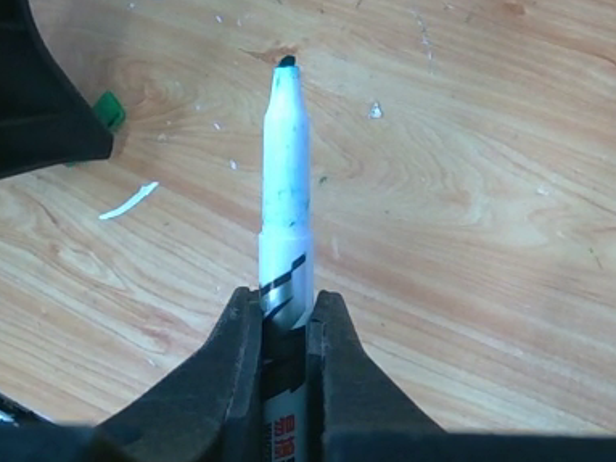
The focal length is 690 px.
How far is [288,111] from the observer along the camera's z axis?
0.396ft

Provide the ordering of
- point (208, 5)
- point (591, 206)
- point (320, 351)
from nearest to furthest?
point (320, 351)
point (591, 206)
point (208, 5)

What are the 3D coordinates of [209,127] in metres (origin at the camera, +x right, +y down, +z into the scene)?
(-0.047, -0.050, 0.333)

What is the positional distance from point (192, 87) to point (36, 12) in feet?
0.332

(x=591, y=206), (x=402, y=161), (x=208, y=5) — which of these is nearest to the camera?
(x=591, y=206)

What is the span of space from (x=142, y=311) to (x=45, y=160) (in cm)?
8.2

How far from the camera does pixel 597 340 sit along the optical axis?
0.281 metres

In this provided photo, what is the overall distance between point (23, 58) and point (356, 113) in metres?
0.142

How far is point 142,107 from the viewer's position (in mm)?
342

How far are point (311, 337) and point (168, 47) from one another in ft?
0.860

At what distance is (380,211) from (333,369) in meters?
0.213

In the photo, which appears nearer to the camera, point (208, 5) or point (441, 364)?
point (441, 364)

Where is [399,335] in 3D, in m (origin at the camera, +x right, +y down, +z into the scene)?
(0.040, 0.045, 0.300)

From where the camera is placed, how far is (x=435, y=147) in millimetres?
307

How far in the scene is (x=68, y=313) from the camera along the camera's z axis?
13.24 inches

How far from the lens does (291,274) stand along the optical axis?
0.393ft

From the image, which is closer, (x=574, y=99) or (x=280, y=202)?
(x=280, y=202)

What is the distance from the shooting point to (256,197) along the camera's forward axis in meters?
0.322

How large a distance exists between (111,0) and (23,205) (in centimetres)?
11.4

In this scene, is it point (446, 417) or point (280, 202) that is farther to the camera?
point (446, 417)

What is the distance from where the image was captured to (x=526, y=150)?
0.977 feet

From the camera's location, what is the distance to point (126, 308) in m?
0.330

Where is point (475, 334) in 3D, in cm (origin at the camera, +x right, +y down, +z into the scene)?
(7.1, 4.4, 29.3)
